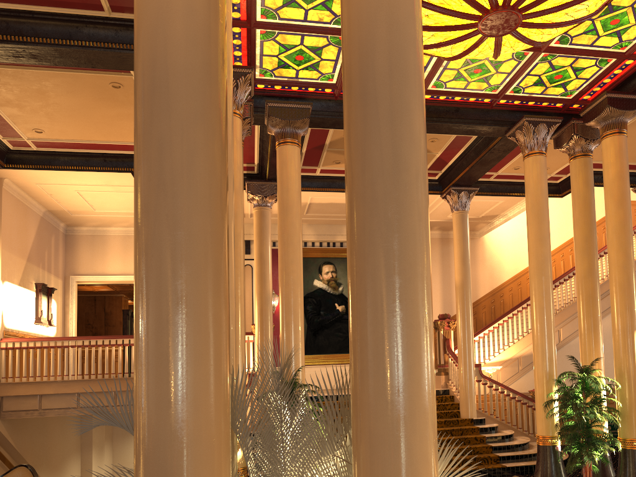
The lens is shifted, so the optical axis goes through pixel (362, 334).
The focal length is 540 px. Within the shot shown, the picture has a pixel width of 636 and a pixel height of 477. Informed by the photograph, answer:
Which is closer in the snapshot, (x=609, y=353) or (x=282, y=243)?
(x=282, y=243)

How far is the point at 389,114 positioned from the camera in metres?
2.13

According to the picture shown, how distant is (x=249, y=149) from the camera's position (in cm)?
1001

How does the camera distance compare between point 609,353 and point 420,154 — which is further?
point 609,353

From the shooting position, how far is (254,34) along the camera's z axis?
6551 millimetres

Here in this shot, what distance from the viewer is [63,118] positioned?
852cm

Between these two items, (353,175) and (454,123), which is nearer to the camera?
(353,175)

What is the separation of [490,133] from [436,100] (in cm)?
119

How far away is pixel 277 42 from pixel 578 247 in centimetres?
547

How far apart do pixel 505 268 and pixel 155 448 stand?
16.6 m

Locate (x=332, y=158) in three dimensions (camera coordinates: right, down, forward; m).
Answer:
(-0.59, -3.45, 10.54)

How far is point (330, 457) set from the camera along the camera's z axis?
2661mm

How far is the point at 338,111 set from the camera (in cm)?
820

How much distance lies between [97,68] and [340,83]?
123 inches

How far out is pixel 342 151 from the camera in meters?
10.3

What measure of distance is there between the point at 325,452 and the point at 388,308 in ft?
3.00

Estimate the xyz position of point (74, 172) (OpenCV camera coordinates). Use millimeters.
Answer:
(-5877, -3314, 11021)

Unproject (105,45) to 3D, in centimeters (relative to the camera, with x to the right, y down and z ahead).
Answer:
(-303, -338, 630)

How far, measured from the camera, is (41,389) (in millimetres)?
11027

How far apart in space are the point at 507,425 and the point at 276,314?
24.2 ft

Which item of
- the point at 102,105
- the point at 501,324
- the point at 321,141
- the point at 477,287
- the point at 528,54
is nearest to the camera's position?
the point at 528,54

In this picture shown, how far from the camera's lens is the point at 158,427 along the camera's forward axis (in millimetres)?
1893

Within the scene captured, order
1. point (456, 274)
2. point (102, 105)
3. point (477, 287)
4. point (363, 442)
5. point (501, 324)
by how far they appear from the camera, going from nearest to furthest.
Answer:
point (363, 442)
point (102, 105)
point (456, 274)
point (501, 324)
point (477, 287)
